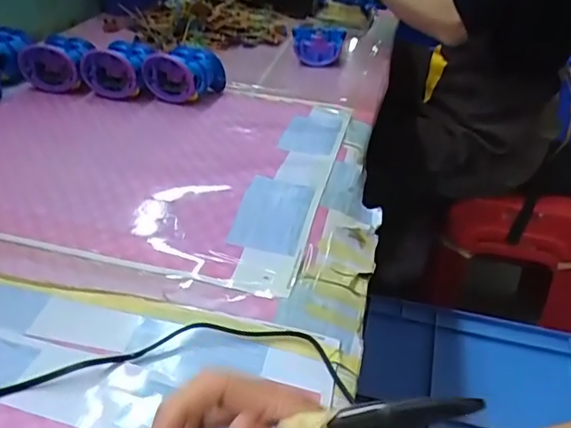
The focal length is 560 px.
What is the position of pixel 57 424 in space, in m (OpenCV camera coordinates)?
(-0.154, 0.142, 0.375)

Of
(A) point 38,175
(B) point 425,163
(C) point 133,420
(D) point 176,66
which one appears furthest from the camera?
(B) point 425,163

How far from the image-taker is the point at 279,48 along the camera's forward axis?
0.986m

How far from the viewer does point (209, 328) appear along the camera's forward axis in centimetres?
43.6

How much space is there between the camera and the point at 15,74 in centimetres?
77.3

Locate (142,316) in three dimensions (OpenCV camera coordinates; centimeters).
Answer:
(-11.6, 8.4, 45.3)

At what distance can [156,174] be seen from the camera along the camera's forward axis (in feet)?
1.976

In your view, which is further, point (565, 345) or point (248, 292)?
point (565, 345)

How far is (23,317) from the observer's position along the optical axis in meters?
0.448

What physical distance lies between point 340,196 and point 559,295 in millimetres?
813

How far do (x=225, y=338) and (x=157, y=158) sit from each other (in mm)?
276

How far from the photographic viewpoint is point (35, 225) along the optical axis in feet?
1.810

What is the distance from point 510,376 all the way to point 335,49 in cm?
59.7

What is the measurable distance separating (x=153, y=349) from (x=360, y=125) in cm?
44.1

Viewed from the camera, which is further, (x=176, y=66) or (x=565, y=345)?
(x=565, y=345)

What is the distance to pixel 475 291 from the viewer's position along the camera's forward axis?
152.6 centimetres

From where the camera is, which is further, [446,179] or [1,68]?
[446,179]

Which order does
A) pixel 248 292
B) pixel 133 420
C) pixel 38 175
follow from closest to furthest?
pixel 133 420 → pixel 248 292 → pixel 38 175

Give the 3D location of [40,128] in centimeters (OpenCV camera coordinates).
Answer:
(-30.3, -10.6, 68.8)

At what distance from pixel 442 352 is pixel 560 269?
0.390 meters

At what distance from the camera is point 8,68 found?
2.535ft

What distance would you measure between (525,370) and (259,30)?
2.387 ft

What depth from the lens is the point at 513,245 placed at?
112.7cm
